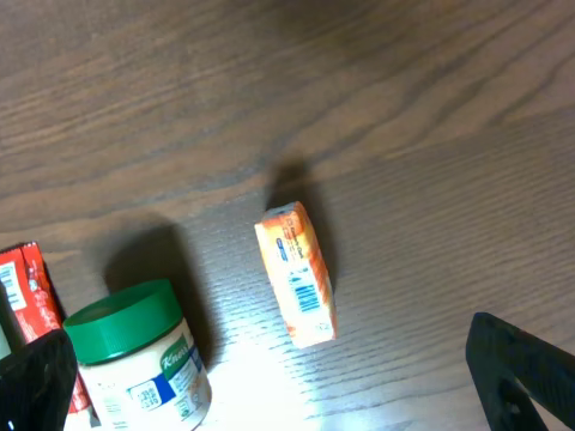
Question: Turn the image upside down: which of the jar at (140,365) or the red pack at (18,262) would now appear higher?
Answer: the jar

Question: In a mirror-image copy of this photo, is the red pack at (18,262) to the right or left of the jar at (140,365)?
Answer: right

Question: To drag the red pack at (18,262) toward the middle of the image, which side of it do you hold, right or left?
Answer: right

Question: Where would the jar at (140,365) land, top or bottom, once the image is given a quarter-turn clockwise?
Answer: top

